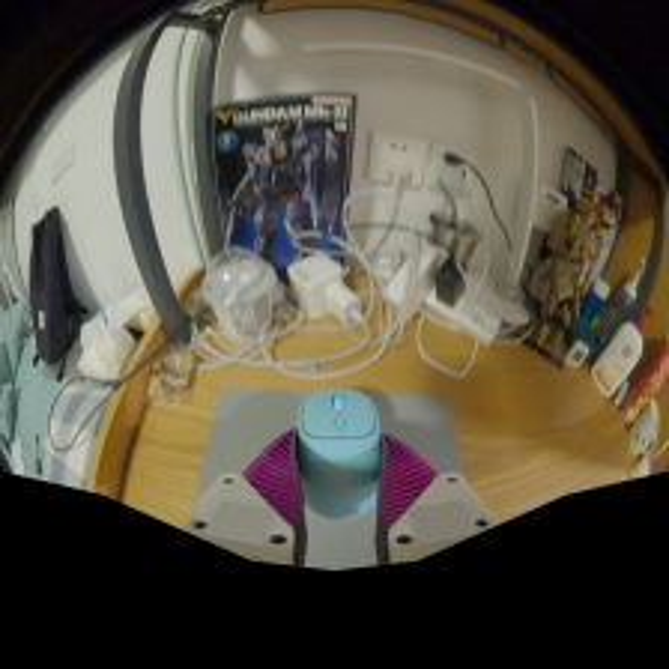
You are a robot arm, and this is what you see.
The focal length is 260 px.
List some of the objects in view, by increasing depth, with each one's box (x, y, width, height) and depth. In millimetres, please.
gray mat: [194, 388, 269, 179], 256 mm
crumpled plastic wrapper: [146, 346, 48, 60], 277 mm
Gundam model box: [215, 96, 140, 185], 284 mm
clear plastic container: [200, 248, 78, 95], 287 mm
white cable: [260, 317, 131, 62], 307 mm
white power adapter: [382, 245, 63, 81], 312 mm
white cable: [191, 308, 176, 62], 313 mm
white power strip: [424, 290, 78, 56], 328 mm
white power adapter: [287, 254, 74, 75], 339 mm

